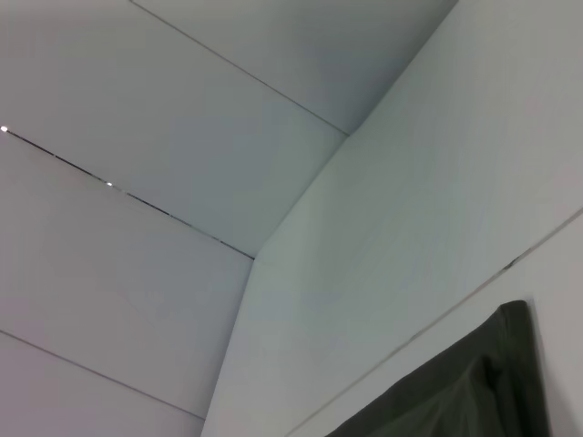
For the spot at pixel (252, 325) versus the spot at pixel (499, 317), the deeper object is the spot at pixel (252, 325).
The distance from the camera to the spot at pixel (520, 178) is 460 mm.
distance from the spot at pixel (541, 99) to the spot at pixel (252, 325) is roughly 674 mm
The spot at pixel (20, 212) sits 1062 mm from the camera.
